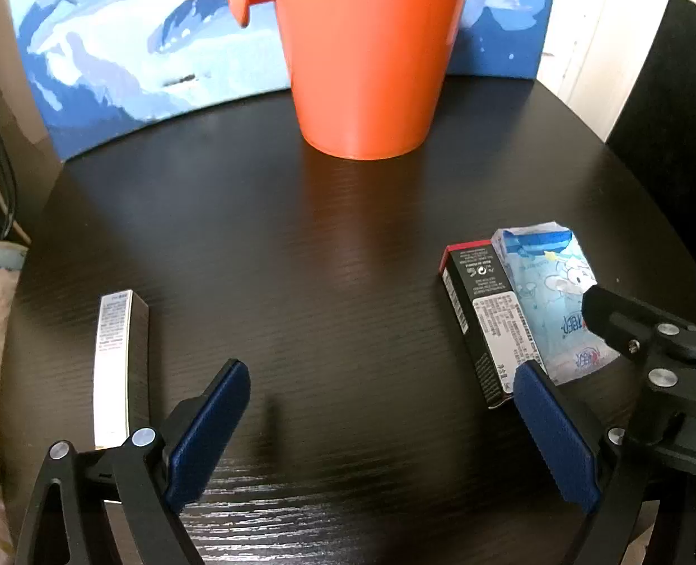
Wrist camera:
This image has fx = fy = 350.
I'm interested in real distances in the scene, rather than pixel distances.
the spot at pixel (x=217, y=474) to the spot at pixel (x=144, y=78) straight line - 284 millimeters
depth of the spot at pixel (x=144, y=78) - 209 millimeters
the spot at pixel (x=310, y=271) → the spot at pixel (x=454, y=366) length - 79 millimeters
